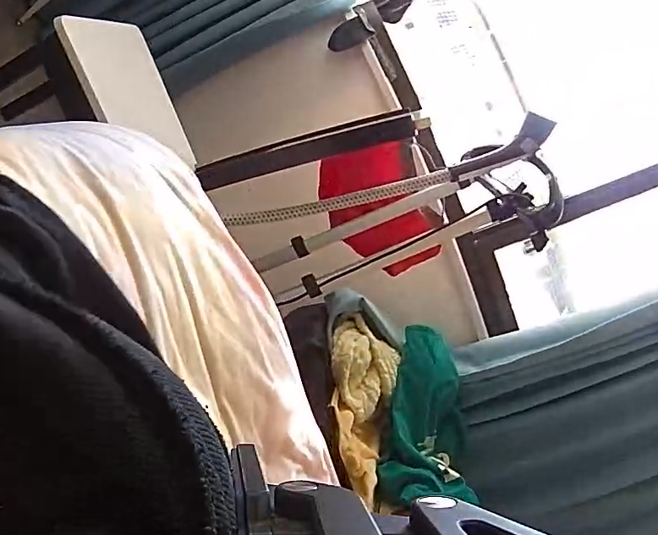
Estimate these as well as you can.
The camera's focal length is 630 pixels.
does the pale bed @ column 173, row 258 sit closer to the lens than the spot at column 404, row 372 does
1. Yes 2. No
1

What's the straight distance from the spot at column 383, row 278 over to the pale bed @ column 173, row 258?
1. 137cm 2. 282cm
1

depth from camera for the spot at column 540, row 333
1. 183cm 2. 274cm
1

how far away is the spot at column 611, row 137 from the camera in this shot
1. 305cm 2. 789cm 3. 190cm 4. 491cm
3

How far does the spot at column 529, row 262 lie from the point of view of this shot?
1. 294cm 2. 201cm
2

What depth would a depth sensor at the camera report for the spot at column 383, row 278?
1. 273cm 2. 194cm
2

Identify the one closer to the camera: the spot at column 343, row 79 or the spot at column 408, row 144.
1. the spot at column 343, row 79 2. the spot at column 408, row 144
2

I need the actual distance from the spot at column 611, row 137 to the spot at column 404, row 372, not the on-screen one.
1. 103cm 2. 224cm
1

